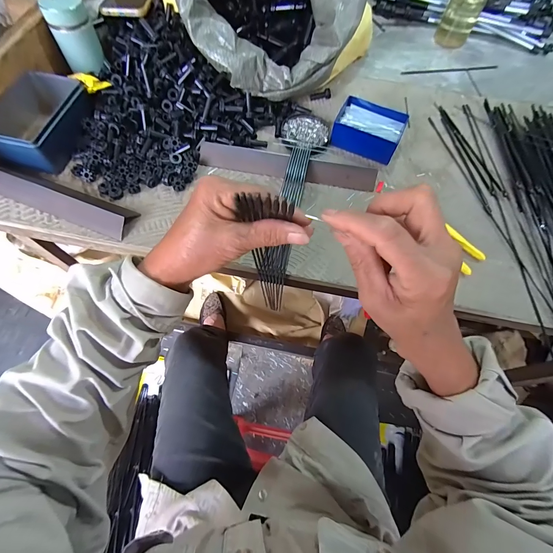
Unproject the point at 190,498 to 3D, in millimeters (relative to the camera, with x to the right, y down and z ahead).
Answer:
(-115, 297, 403)

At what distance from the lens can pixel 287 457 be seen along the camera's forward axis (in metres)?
0.513

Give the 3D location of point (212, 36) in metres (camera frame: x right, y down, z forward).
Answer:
(-0.100, -0.373, 0.468)

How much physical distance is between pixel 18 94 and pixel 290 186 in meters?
0.466

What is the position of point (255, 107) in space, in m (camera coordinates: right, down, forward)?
(-0.037, -0.298, 0.531)

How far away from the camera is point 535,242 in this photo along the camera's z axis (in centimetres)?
45.8

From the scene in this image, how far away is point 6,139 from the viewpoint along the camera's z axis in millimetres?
421

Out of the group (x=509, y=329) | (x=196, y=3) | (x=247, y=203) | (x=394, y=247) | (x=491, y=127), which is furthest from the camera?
(x=509, y=329)

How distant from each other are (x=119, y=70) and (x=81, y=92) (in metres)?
0.078

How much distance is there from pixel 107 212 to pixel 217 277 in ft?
2.248

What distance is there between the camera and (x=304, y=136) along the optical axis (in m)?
0.529

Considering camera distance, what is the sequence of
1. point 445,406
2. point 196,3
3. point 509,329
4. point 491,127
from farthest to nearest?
point 509,329 → point 491,127 → point 196,3 → point 445,406

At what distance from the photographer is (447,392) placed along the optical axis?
23.7 cm

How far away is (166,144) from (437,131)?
1.601 feet

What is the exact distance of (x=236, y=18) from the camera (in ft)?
1.761

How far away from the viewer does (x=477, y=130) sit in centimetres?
56.8

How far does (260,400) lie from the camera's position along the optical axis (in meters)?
1.095

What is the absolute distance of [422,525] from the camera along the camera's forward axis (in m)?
0.261

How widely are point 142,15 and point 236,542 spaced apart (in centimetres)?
75.6

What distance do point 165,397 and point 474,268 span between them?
0.544 metres

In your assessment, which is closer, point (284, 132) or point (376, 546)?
point (376, 546)

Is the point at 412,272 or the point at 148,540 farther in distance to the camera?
the point at 148,540

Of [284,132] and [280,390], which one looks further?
[280,390]
